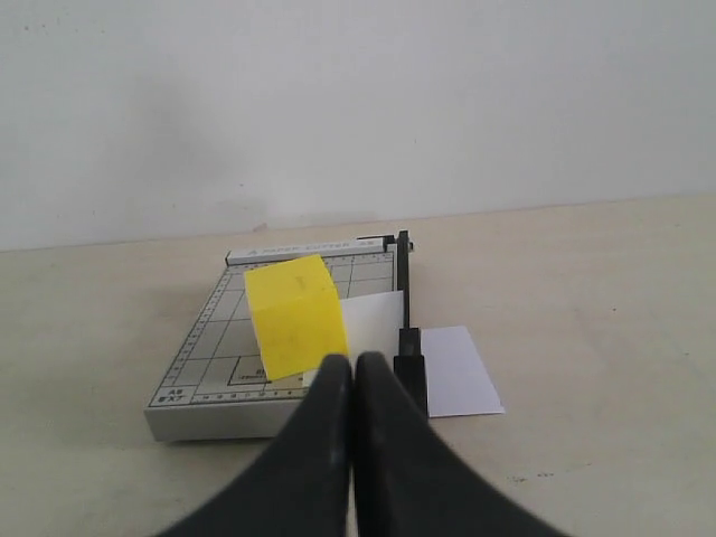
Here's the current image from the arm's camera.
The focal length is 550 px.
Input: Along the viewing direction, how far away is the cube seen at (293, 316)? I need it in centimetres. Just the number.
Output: 37.6
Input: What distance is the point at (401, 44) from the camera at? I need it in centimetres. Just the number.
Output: 59.9
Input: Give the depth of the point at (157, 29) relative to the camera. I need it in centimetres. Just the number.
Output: 61.5
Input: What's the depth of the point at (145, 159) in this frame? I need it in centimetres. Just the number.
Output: 69.2
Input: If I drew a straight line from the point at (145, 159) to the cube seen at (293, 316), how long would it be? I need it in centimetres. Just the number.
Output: 41.5
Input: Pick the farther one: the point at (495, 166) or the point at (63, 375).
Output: point at (495, 166)
